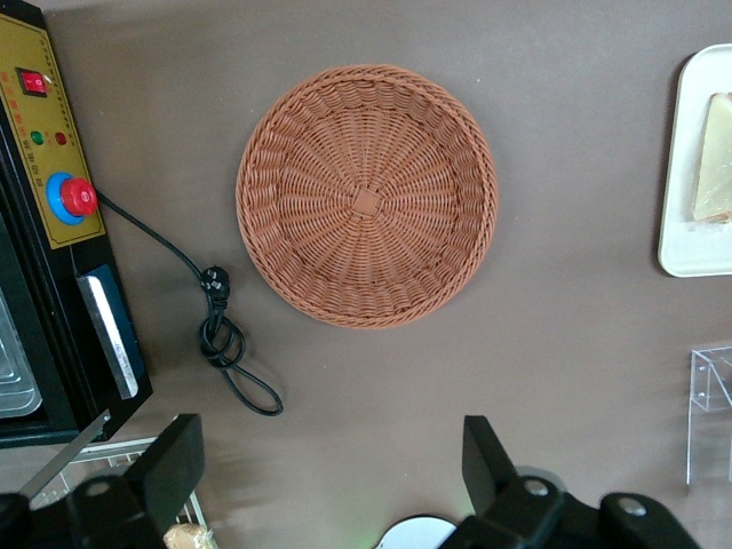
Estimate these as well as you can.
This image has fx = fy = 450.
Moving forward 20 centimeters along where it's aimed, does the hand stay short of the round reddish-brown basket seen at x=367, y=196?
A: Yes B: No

A: Yes

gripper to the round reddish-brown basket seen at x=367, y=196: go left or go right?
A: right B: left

A: right

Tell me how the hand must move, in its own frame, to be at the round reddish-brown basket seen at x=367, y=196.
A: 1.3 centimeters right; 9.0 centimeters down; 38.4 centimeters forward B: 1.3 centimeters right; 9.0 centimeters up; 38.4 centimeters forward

B: 1.3 centimeters right; 9.0 centimeters up; 38.4 centimeters forward

